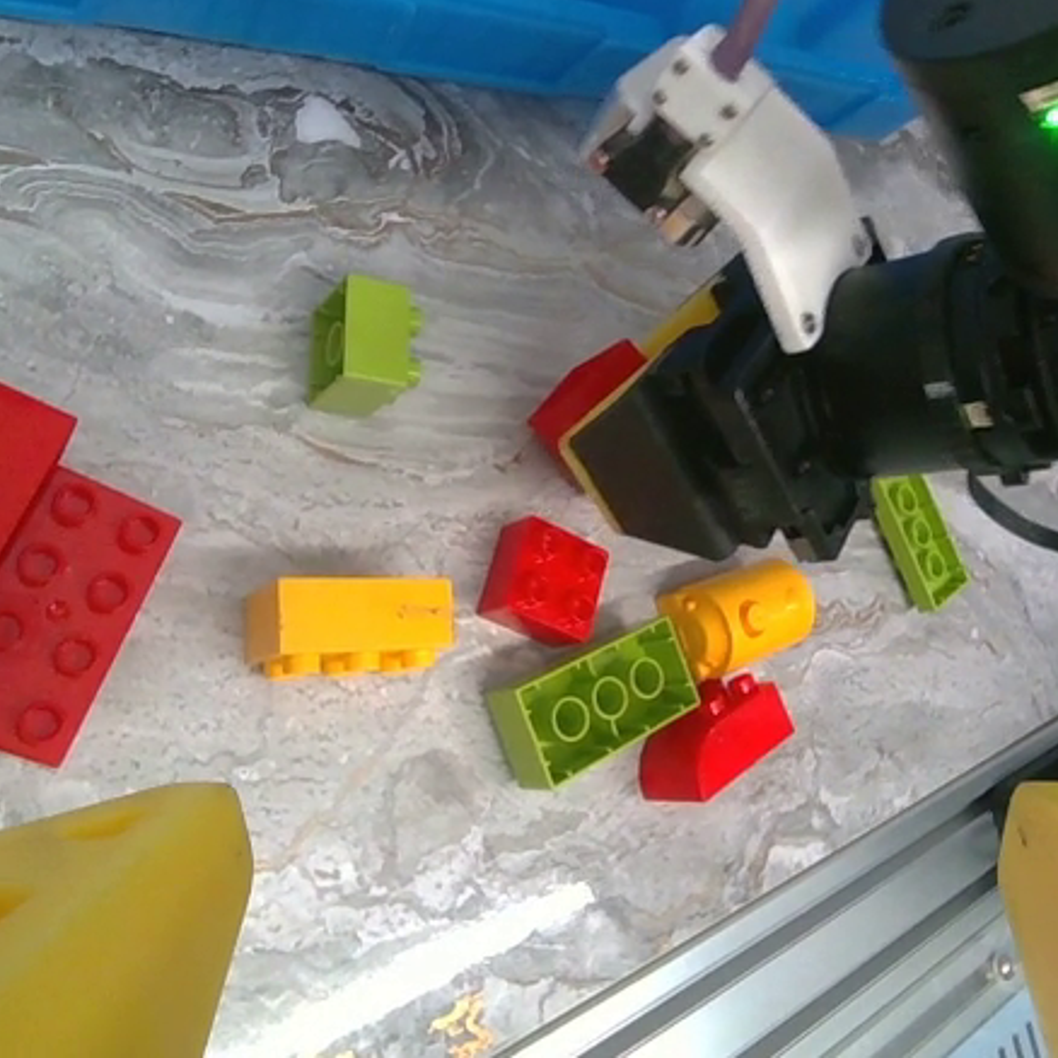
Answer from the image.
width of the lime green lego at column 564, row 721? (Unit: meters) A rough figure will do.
Close to 0.03 m.
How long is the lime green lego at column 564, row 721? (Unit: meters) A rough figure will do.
Maybe 0.07 m.
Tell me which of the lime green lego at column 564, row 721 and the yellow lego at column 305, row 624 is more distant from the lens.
The lime green lego is the farther one.
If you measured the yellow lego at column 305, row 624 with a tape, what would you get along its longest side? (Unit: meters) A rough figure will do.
0.05 m end to end.
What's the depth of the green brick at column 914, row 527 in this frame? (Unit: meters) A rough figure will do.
I'd say 0.42 m.
